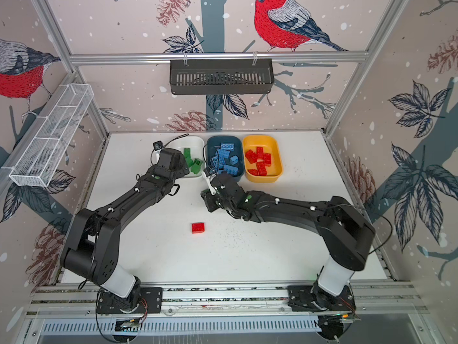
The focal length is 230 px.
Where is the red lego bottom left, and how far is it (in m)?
(197, 227), 0.893 m
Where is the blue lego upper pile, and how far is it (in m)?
(231, 147), 1.150 m
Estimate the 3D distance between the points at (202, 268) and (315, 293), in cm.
35.9
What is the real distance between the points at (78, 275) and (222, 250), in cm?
52.3
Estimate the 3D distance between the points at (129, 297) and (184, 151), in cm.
62.0
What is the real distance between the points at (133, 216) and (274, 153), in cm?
76.5
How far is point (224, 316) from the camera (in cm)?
72.2
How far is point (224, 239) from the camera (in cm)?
87.3
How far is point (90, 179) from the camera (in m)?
1.115
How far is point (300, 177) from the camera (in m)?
1.055
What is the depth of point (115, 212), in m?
0.498
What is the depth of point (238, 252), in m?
0.845
